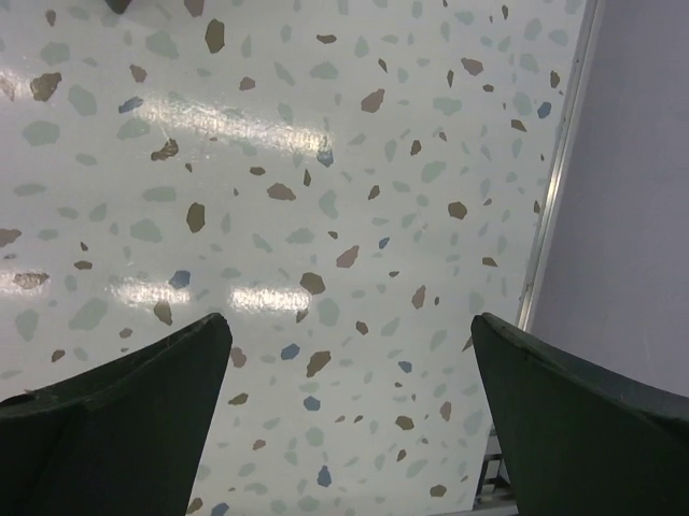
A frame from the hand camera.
In camera coordinates, the spot at pixel [473, 435] has a depth of 418 millimetres.
Between the spot at pixel [308, 335] and the spot at pixel [61, 218], the object deeper in the scene is the spot at pixel [308, 335].
The real-world distance between the spot at pixel [458, 225] and the spot at pixel [122, 131] is approximately 261 millimetres.
